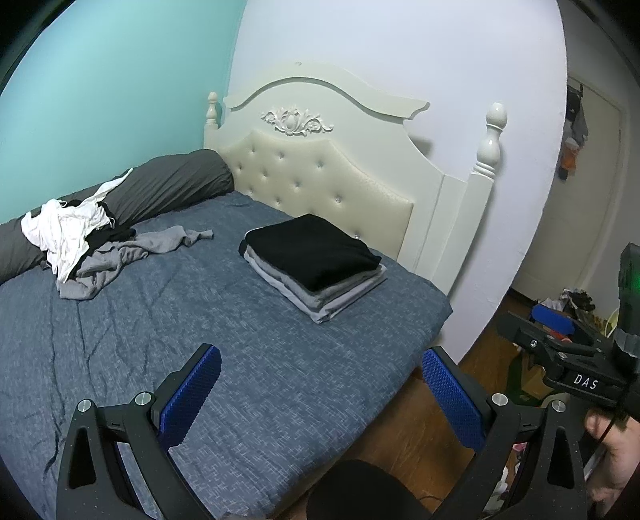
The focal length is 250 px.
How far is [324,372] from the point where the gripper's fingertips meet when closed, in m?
0.343

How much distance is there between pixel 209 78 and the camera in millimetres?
989

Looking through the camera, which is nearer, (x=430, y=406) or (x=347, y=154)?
(x=347, y=154)

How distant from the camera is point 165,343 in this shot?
0.450 meters

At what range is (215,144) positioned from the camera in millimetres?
1171

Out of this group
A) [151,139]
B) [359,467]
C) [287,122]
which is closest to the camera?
[359,467]

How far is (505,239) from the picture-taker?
588mm

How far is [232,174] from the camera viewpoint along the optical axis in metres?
1.130

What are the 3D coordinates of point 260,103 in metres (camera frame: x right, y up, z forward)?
(-0.260, 0.732, 0.863)

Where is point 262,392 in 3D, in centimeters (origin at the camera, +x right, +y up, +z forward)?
(-10.3, -21.0, 39.2)

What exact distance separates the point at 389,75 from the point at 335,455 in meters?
1.006

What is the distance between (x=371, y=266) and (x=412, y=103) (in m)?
0.466

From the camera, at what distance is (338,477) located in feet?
0.860

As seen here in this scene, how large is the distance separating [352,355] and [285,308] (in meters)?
0.195

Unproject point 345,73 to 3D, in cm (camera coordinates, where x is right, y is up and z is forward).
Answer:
(7.9, 63.1, 59.1)

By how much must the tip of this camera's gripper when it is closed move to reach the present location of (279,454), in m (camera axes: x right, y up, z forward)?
(-0.061, -0.235, 0.161)

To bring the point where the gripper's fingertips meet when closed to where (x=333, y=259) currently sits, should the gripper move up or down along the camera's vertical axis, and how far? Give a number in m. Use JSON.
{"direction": "up", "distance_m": 0.063}

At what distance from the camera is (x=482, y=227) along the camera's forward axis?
623 millimetres

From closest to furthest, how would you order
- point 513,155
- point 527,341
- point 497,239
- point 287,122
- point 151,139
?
point 527,341
point 513,155
point 497,239
point 287,122
point 151,139

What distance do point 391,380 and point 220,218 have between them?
0.873 metres

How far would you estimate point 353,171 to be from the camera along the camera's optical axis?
73.3cm

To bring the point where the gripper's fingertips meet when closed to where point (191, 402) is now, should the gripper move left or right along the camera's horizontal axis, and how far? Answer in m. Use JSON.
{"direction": "left", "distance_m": 0.052}

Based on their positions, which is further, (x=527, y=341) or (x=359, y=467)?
(x=359, y=467)

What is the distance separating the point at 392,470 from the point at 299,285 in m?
0.739

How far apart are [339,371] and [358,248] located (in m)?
0.297

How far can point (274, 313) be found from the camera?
0.561 meters

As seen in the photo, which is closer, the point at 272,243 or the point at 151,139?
the point at 272,243
